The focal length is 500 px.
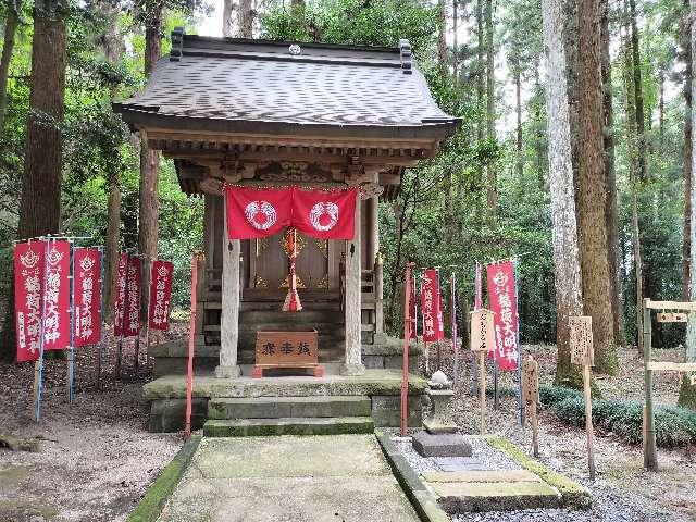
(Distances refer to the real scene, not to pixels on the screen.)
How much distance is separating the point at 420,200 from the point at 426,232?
118 centimetres

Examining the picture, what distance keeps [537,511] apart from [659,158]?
72.1 ft

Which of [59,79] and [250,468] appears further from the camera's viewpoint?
[59,79]

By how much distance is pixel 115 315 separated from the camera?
9.64 metres

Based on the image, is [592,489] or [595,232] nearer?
[592,489]

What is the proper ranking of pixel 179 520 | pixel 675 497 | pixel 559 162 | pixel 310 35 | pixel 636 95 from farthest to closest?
pixel 636 95
pixel 310 35
pixel 559 162
pixel 675 497
pixel 179 520

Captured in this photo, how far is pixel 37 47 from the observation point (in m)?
10.6

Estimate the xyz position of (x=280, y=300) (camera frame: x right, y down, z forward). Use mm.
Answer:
(-1269, 741, 9297)

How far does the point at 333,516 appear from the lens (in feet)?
13.2

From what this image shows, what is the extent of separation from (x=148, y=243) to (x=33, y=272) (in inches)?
226

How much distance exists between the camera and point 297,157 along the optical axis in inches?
306

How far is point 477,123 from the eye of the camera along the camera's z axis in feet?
49.6

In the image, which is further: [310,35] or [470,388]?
[310,35]

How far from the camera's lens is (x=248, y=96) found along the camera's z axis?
8133 millimetres

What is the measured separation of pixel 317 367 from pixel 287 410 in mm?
1175

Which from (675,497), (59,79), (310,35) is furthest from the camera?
(310,35)

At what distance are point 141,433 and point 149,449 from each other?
797 mm

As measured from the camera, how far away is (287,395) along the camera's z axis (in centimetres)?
700

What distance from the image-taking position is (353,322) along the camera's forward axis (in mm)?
7832

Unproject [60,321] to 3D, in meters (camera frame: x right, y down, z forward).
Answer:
(-4.24, 0.89, 7.34)

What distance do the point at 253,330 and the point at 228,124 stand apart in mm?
3736

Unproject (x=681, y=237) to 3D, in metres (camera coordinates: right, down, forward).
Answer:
(12.90, -0.90, 19.27)

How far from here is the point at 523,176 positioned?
76.2 ft
